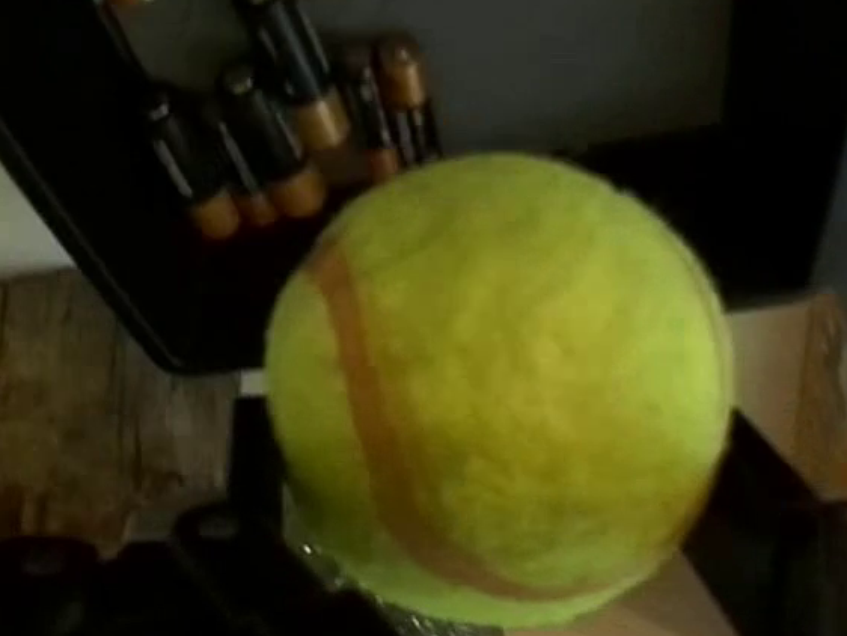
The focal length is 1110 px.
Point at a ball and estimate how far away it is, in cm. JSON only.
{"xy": [498, 333], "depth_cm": 13.0}
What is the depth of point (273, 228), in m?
0.296
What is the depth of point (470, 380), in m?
0.130
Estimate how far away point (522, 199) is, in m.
0.139
